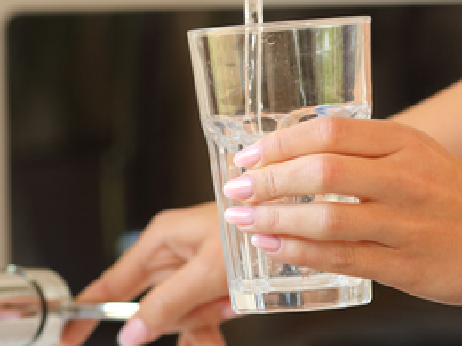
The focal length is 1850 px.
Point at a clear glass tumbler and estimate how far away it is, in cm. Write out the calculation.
Position in the image: (267, 103)
Edges: (278, 22), (278, 309)
Span in pixels = 309 - 22 = 287 px
True span ~ 12.9 cm
Depth = focal length * true span / span in pixels = 1850 * 12.9 / 287 = 83.2 cm
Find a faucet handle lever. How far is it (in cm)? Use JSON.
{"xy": [36, 311], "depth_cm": 102.4}
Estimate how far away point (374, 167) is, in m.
0.80
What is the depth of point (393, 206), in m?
0.81
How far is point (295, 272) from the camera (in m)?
0.83
